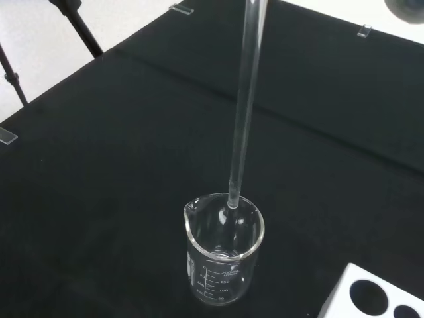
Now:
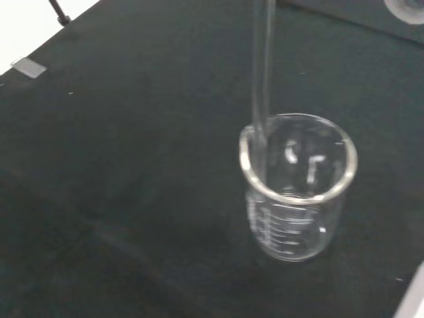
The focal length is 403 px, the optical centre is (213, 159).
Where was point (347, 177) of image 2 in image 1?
[260, 239]
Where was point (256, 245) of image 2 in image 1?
[192, 293]
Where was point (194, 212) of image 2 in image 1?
[142, 266]
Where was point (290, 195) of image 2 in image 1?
[219, 252]
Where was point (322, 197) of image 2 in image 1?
[243, 254]
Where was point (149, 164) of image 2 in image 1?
[104, 224]
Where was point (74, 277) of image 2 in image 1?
out of view
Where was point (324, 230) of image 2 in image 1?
[243, 280]
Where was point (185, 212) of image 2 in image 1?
[135, 266]
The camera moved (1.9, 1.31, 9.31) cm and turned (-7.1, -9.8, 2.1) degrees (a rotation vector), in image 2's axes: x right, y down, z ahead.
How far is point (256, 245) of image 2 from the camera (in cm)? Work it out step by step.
In image 1: (192, 293)
Lens distortion: small
With the camera's turn undone = (192, 293) rotated by (7.1, 9.8, -2.1) degrees = (265, 239)
Disparity in x = 265 - 256 = 9 px, too small to triangulate
Depth by eye ~ 32.1 cm
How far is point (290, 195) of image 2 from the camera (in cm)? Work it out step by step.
In image 1: (219, 252)
Lens distortion: small
With the camera's turn undone = (219, 252) rotated by (7.1, 9.8, -2.1) degrees = (291, 200)
Disparity in y = 200 - 195 = 5 px, too small to triangulate
Depth by eye ~ 32.0 cm
